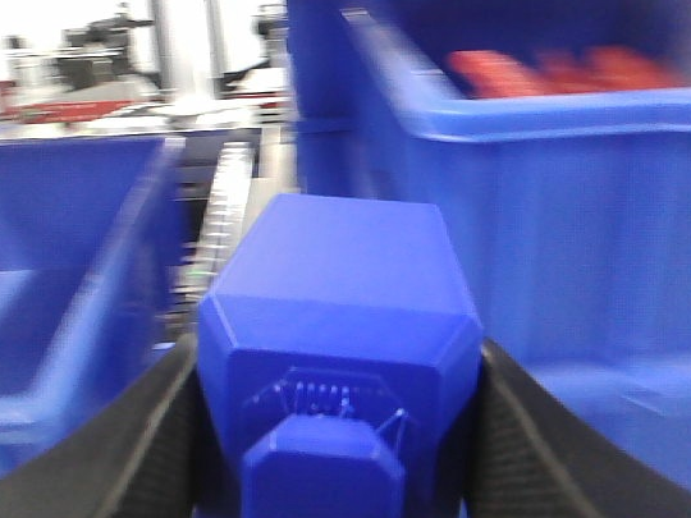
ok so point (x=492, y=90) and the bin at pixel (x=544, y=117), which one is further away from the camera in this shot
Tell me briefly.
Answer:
Comparing the bin at pixel (x=544, y=117) and point (x=492, y=90), the more distant object is point (x=492, y=90).
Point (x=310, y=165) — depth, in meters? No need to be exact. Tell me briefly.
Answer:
The depth of point (x=310, y=165) is 0.82 meters.
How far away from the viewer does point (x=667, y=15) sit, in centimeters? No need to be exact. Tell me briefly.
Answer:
The depth of point (x=667, y=15) is 65 centimeters.
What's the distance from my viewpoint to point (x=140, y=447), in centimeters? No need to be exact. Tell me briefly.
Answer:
From the viewpoint of this photo, point (x=140, y=447) is 10 centimeters away.
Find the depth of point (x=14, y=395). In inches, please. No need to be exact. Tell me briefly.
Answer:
From the viewpoint of this photo, point (x=14, y=395) is 23 inches away.
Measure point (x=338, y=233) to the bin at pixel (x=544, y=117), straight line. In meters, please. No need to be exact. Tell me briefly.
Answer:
Between point (x=338, y=233) and the bin at pixel (x=544, y=117), the distance is 0.20 meters.
